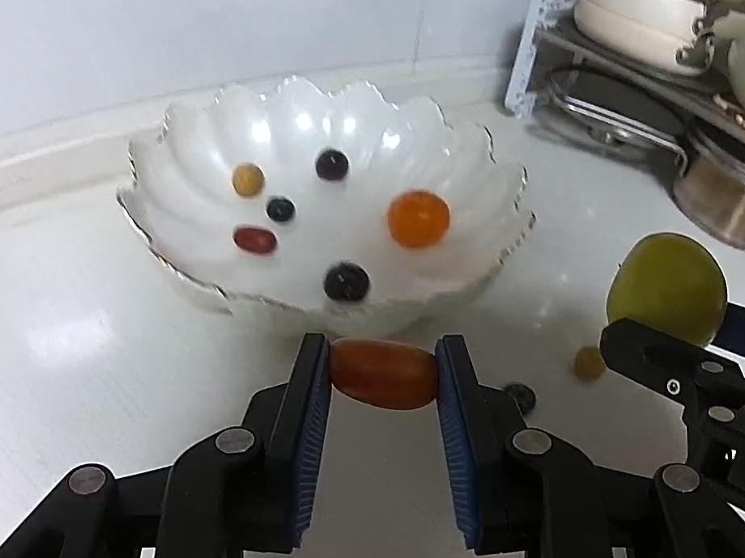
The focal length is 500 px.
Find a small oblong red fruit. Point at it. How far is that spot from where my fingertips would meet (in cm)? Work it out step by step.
Where the fingertips would meet: at (382, 350), depth ~ 13.1 cm
Small oblong red fruit: at (389, 374), depth ~ 11.4 cm
Ahead = object depth - fingertip depth = 11.4 - 13.1 = -1.7 cm
Right of the fingertips ~ 0.2 cm
Down from the fingertips ~ 0.1 cm
Straight-line distance = sqrt(ahead**2 + right**2 + down**2) = sqrt((-1.7)**2 + 0.2**2 + 0.1**2) = 1.7 cm
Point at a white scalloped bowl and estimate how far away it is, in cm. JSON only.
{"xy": [183, 203], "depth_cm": 35.1}
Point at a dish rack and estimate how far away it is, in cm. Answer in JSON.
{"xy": [556, 31], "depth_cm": 52.1}
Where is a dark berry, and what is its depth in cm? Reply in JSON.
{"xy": [345, 280], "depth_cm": 30.7}
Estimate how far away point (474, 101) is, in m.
0.625
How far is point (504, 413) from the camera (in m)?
0.088
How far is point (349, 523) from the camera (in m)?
0.210
